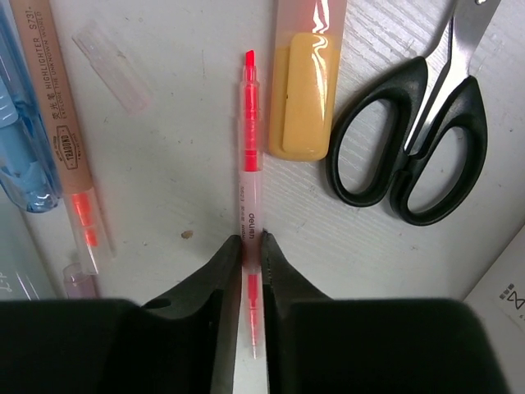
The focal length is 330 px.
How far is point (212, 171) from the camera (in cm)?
14.0
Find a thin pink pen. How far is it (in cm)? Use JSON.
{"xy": [250, 158], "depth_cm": 13.2}
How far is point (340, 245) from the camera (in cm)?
15.3
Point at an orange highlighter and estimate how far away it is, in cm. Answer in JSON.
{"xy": [310, 25], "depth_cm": 10.8}
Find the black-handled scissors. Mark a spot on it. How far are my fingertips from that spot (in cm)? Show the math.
Where the fingertips would meet: pixel (252, 241), depth ≈ 14.9 cm
Black-handled scissors: pixel (429, 107), depth ≈ 12.6 cm
Forward = object depth − fingertip depth = 12.6 − 14.9 = -2.3 cm
Right of the fingertips ≈ 7.0 cm
Down from the fingertips ≈ -5.5 cm
Distance = √(forward² + right² + down²) = √((-2.3)² + 7.0² + (-5.5)²) = 9.2 cm
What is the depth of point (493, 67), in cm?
12.6
